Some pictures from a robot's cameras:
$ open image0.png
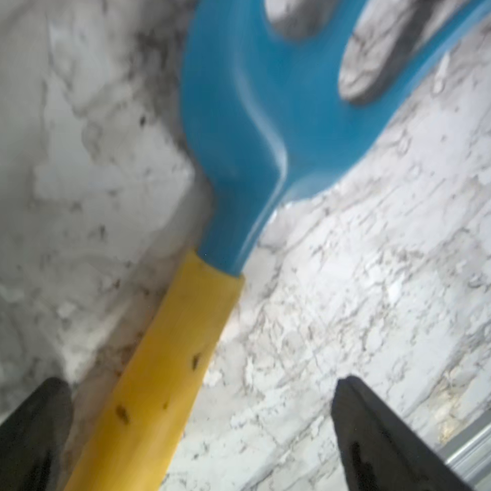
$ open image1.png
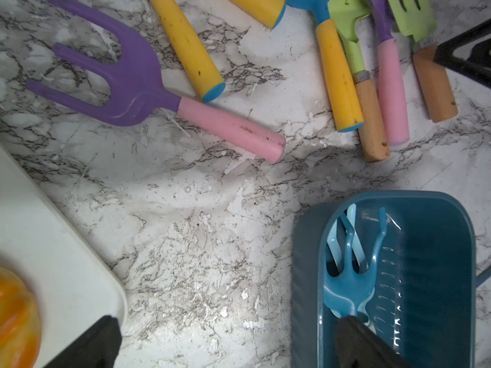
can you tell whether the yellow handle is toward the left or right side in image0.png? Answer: left
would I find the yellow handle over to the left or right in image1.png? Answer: right
